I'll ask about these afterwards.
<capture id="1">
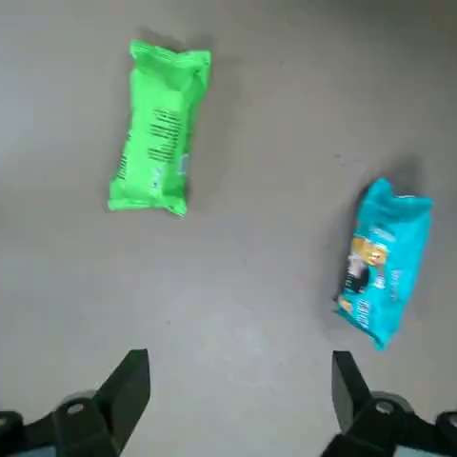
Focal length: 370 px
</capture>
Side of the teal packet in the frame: right.
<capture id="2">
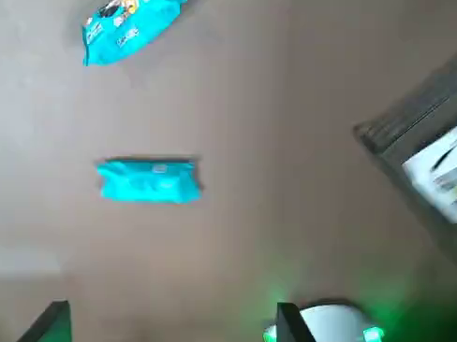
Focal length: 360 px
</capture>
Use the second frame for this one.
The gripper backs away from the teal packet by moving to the right.
